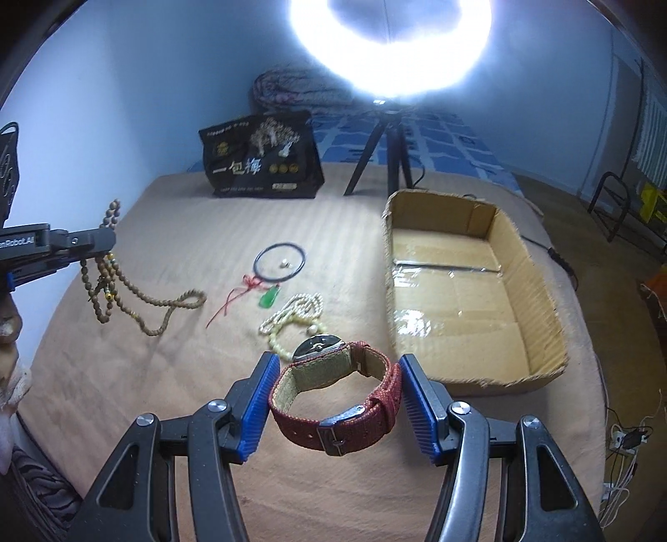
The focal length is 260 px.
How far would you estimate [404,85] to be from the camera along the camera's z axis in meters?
0.260

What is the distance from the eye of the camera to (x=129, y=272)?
0.349m

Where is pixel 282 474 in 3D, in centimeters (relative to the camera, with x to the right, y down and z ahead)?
(-4.6, 15.8, 17.5)

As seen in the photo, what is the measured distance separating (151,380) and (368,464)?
251mm

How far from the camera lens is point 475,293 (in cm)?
28.0

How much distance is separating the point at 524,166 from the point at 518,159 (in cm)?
7.4

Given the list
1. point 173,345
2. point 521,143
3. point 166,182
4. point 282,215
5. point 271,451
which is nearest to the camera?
point 271,451

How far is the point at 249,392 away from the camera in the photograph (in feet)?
0.274

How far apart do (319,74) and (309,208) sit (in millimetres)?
842

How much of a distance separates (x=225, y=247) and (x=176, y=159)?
1.852 feet

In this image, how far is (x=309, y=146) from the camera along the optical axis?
1.255ft

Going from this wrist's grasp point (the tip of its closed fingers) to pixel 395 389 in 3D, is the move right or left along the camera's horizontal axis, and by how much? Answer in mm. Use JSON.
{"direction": "right", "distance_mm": 23}

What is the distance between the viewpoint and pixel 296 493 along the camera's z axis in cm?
16.3

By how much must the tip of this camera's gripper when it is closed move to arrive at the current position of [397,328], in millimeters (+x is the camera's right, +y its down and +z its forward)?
(62, 4, 127)

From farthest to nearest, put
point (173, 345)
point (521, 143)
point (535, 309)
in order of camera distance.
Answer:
1. point (521, 143)
2. point (173, 345)
3. point (535, 309)

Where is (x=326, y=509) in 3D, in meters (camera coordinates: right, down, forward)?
(-0.008, 0.181, 0.154)

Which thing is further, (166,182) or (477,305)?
(166,182)

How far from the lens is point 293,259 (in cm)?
33.9

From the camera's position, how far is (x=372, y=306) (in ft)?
0.929

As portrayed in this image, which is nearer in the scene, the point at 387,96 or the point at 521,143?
the point at 387,96

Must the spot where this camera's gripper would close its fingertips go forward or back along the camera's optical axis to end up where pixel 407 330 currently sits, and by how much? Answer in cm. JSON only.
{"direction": "forward", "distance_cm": 12.4}

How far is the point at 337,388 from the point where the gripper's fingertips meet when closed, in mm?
111

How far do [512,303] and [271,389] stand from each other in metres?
0.298

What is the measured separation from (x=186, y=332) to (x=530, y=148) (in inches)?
78.24

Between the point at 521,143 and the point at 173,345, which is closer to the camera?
the point at 173,345

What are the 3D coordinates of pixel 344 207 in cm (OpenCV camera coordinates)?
(1.4, -13.8, 41.7)

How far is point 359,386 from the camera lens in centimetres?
22.6
